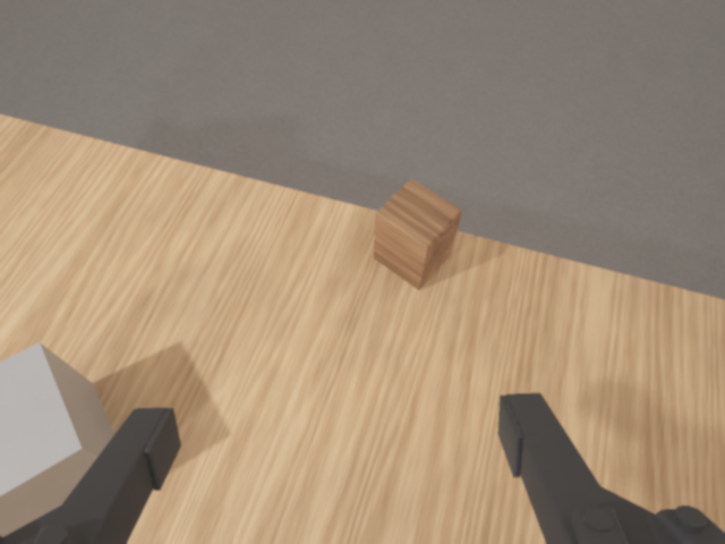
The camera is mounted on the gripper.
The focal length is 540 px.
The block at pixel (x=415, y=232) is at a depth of 28.2cm.
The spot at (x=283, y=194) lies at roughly 35.4cm from the camera.
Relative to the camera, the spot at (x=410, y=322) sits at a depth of 30.9cm.
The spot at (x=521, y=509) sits 25.9cm from the camera.
